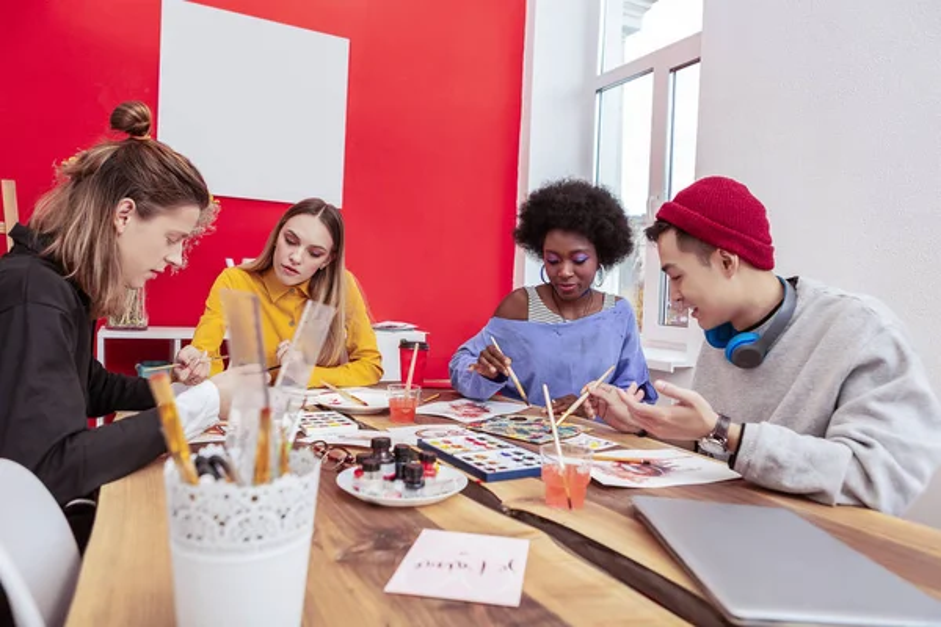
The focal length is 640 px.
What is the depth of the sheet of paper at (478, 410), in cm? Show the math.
Endpoints: (420, 405), (520, 411)
Actual size ~ 27.1 cm
Size in the image = sqrt((520 - 420)**2 + (411 - 405)**2) = 100 px
Depth = focal length * actual size / size in the image = 640 * 27.1 / 100 = 173.4 cm
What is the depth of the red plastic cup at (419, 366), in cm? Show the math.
Endpoints: (413, 341), (413, 384)
Actual size ~ 20.2 cm
Size in the image = 384 - 341 = 43 px
Depth = focal length * actual size / size in the image = 640 * 20.2 / 43 = 300.7 cm
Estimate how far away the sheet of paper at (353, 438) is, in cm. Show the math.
Endpoints: (306, 437), (390, 436)
Actual size ~ 17.4 cm
Size in the image = sqrt((390 - 306)**2 + (437 - 436)**2) = 84 px
Depth = focal length * actual size / size in the image = 640 * 17.4 / 84 = 132.6 cm
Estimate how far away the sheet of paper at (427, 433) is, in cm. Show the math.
Endpoints: (390, 437), (468, 429)
Actual size ~ 17.4 cm
Size in the image = sqrt((468 - 390)**2 + (437 - 429)**2) = 78 px
Depth = focal length * actual size / size in the image = 640 * 17.4 / 78 = 142.8 cm
